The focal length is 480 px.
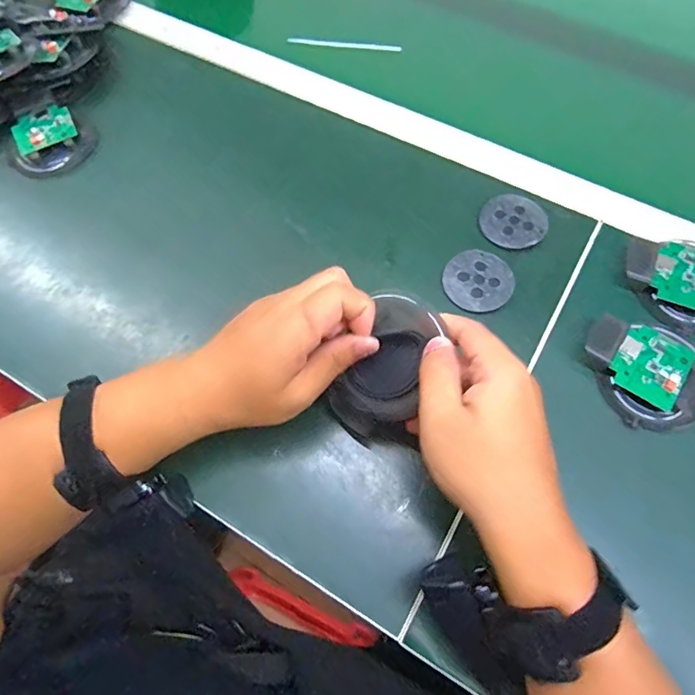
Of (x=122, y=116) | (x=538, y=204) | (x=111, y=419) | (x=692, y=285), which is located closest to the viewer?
(x=111, y=419)

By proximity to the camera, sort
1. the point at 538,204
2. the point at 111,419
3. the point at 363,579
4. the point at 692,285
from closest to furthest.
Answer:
the point at 111,419 → the point at 363,579 → the point at 692,285 → the point at 538,204

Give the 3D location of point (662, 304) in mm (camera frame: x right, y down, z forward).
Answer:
(273, -37, 415)

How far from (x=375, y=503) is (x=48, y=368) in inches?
11.86

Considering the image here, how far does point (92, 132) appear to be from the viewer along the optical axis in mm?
516

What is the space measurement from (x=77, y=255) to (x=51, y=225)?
0.048 meters

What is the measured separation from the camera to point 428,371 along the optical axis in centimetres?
29.2

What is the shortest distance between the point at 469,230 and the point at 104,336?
1.142 ft

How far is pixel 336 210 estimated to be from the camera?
18.58 inches

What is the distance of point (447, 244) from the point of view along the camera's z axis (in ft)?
1.464

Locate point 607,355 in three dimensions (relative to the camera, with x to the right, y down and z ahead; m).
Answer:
(0.207, 0.007, 0.381)

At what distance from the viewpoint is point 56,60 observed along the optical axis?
1.713 feet

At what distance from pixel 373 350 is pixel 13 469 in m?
0.245

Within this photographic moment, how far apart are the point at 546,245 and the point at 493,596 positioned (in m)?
0.307

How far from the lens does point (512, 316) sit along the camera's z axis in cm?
41.7

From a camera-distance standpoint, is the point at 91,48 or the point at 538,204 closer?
the point at 538,204

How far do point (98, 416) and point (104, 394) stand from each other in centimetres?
2.0

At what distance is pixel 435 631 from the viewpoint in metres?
0.330

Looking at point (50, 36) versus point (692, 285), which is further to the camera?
point (50, 36)

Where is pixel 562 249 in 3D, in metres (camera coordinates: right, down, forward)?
(0.198, -0.090, 0.442)

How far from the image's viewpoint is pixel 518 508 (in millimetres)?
252

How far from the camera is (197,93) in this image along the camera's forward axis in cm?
51.9

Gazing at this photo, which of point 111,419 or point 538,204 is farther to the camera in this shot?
point 538,204
